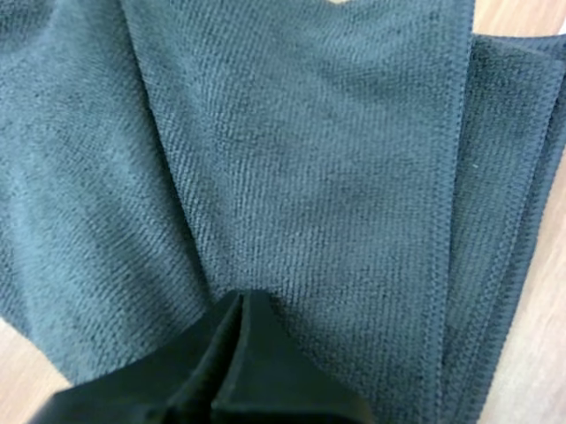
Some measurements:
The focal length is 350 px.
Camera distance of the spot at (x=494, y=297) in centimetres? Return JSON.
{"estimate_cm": 10.5}
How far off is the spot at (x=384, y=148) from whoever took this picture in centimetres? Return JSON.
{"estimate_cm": 11.9}
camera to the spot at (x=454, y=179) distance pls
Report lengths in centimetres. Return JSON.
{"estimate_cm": 11.2}
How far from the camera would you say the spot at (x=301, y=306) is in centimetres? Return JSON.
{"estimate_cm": 11.0}
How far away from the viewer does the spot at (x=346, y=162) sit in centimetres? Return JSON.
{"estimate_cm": 12.0}
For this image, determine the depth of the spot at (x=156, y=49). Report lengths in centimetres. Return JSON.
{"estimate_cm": 12.7}
